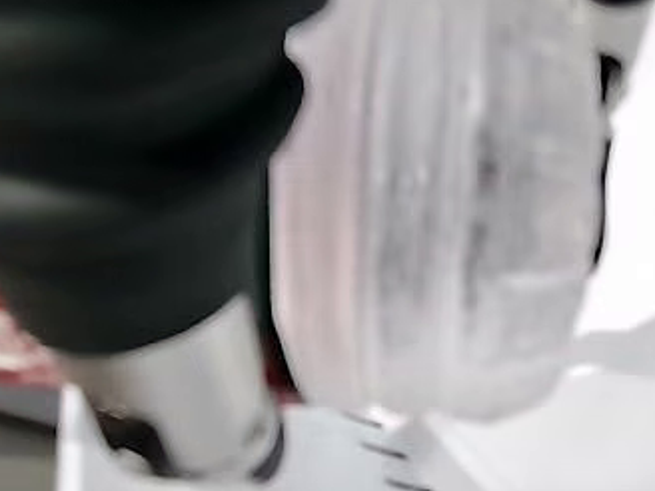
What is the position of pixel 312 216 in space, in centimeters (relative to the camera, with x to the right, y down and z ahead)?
(-0.2, -0.4, 9.1)

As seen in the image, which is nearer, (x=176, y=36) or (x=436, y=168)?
(x=176, y=36)

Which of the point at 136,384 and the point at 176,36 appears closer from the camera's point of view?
the point at 176,36

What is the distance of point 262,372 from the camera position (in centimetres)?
9.3

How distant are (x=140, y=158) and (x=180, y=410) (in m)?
0.039

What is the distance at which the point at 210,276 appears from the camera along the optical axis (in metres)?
0.074

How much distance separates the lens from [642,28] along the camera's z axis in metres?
0.132

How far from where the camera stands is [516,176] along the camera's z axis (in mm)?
89

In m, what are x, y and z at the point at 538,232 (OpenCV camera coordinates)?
(0.031, -0.002, 0.090)

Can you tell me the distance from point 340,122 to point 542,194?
0.101 feet

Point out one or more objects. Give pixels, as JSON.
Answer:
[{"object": "bottle", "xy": [442, 188]}]

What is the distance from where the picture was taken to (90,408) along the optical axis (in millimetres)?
83

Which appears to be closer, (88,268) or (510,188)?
(88,268)

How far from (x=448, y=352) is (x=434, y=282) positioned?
0.011 m

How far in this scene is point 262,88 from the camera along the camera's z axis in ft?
0.206

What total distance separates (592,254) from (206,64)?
0.214 feet

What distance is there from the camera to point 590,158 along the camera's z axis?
9.6 cm

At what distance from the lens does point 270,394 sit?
0.320ft
